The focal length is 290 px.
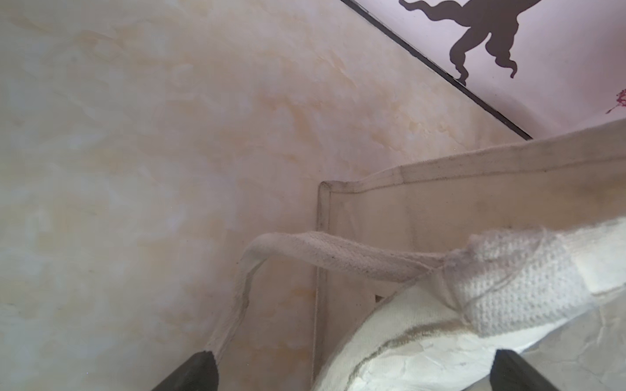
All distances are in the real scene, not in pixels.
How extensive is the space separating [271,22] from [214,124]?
5.63 inches

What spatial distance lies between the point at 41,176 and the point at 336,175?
0.241 metres

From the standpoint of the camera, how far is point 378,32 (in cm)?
43.1

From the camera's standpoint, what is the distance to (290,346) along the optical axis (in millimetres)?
271

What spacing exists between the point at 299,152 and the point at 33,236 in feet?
0.695

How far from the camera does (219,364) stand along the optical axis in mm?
245

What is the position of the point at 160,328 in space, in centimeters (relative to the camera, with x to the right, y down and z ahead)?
(-11.3, 9.4, 23.6)

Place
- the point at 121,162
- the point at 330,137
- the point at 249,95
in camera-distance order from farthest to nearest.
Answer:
the point at 330,137
the point at 249,95
the point at 121,162

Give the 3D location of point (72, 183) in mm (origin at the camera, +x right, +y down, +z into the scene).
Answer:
(-171, -8, 237)

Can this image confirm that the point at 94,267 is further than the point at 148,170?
No

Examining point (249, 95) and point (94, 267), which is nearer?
point (94, 267)

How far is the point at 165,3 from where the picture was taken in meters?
0.300

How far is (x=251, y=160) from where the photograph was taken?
0.983 ft

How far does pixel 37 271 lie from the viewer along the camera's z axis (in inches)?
8.55

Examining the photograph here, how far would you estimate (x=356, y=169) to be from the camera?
0.354 meters

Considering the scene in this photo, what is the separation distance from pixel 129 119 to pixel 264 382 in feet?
0.766

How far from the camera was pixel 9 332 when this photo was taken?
0.205 m
